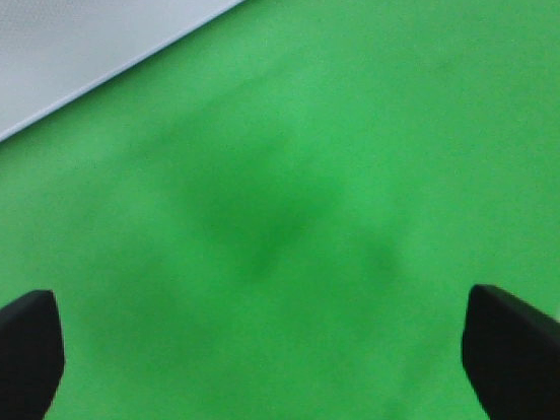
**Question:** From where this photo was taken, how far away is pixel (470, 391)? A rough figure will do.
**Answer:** Roughly 0.27 meters from the viewpoint.

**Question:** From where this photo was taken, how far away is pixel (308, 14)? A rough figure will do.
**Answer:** Roughly 0.32 meters from the viewpoint.

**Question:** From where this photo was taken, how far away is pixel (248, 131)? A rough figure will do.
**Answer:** Roughly 0.30 meters from the viewpoint.

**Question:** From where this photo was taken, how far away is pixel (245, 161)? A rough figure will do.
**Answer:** Roughly 0.29 meters from the viewpoint.

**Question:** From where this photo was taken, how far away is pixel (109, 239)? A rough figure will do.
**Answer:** Roughly 0.27 meters from the viewpoint.

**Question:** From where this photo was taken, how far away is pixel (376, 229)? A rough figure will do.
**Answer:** Roughly 0.29 meters from the viewpoint.

